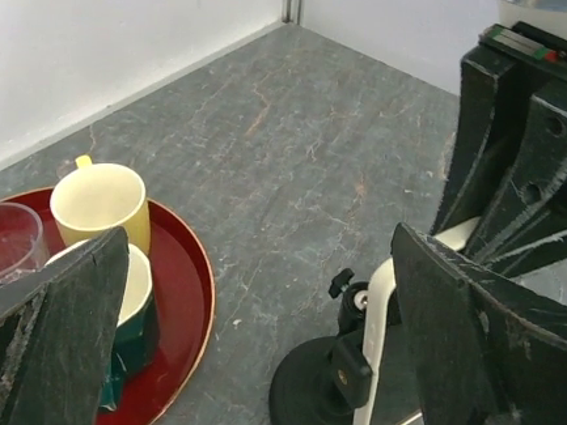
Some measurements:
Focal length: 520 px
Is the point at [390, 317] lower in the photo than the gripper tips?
Yes.
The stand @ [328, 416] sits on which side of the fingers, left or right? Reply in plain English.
Right, I think.
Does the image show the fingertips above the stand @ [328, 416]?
Yes.
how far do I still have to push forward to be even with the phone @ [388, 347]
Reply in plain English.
Something like 0.4 in.
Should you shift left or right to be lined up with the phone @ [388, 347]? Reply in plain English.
I'm going with right.
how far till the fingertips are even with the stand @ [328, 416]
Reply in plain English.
The stand @ [328, 416] is 1.1 in ahead.
